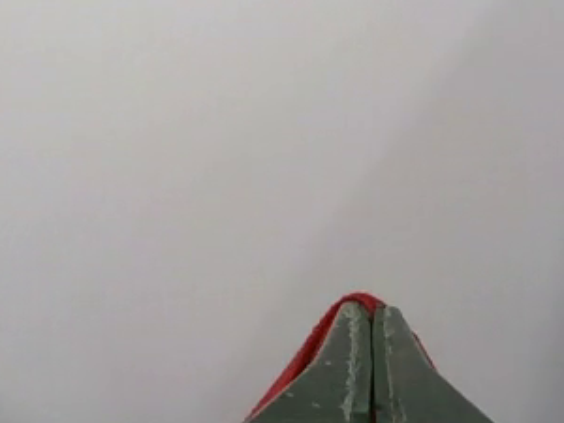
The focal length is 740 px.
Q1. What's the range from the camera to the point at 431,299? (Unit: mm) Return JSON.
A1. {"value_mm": 790}

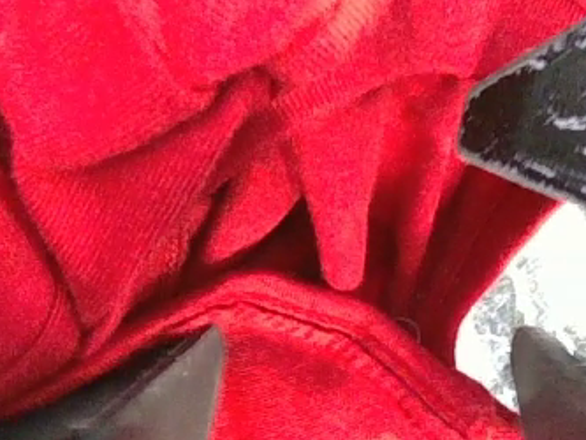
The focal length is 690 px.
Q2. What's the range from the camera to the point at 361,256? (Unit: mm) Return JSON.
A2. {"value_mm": 126}

